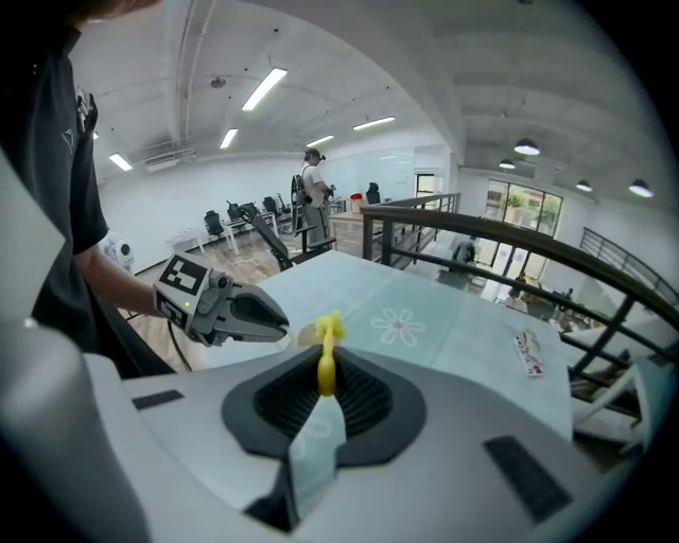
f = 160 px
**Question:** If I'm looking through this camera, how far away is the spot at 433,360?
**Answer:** The camera is 0.331 metres from the spot at 433,360.

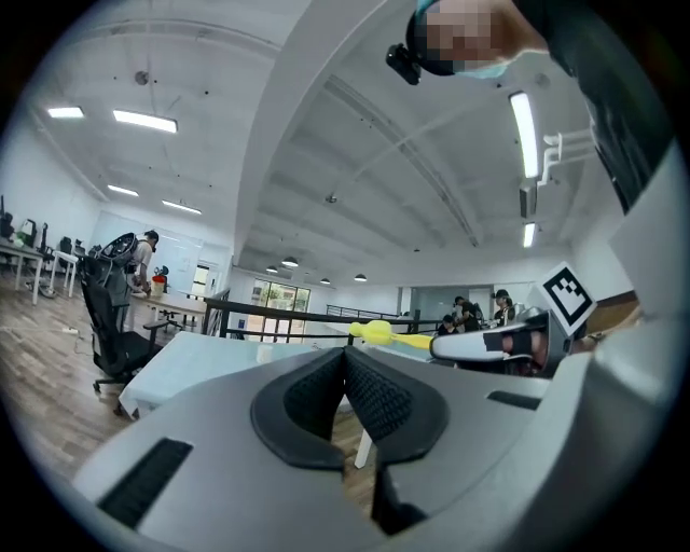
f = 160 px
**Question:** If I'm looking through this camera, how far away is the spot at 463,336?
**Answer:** The camera is 0.136 metres from the spot at 463,336.

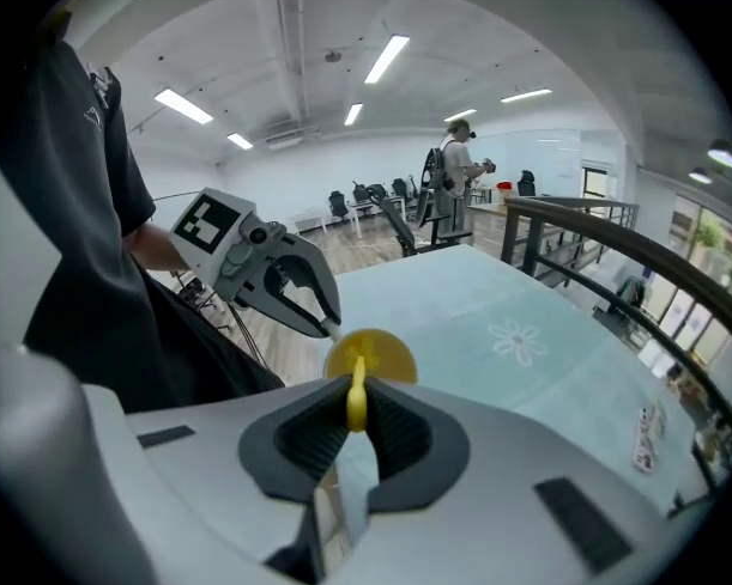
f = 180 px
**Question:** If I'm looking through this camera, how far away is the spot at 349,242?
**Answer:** The camera is 4.240 metres from the spot at 349,242.

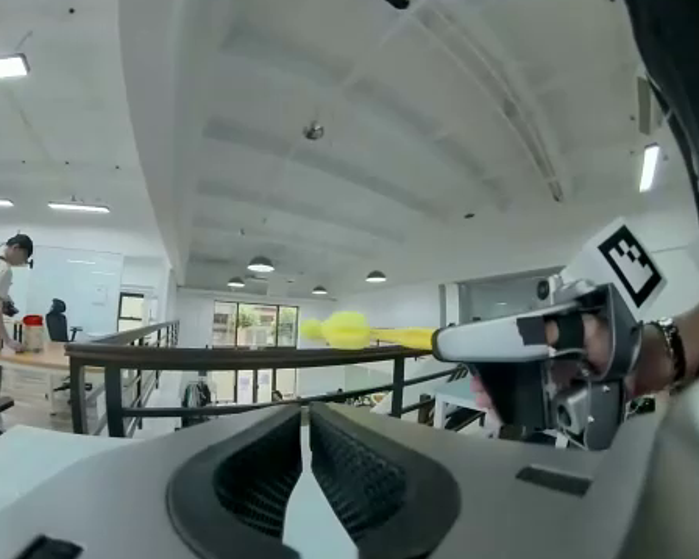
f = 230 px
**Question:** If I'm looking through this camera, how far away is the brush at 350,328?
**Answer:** The camera is 0.178 metres from the brush at 350,328.

